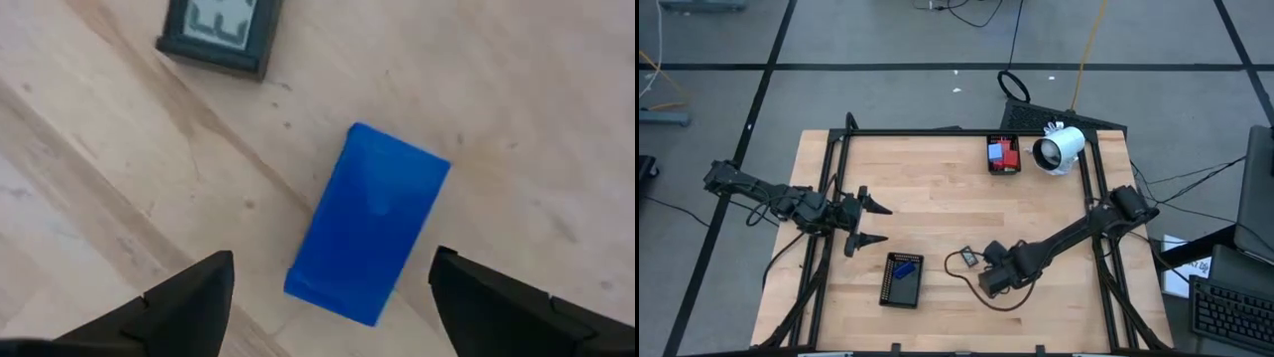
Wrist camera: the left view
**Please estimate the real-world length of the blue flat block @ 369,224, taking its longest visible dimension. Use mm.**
65 millimetres

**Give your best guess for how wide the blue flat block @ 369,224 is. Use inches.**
1.4 inches

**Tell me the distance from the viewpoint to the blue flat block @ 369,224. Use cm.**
12.6 centimetres

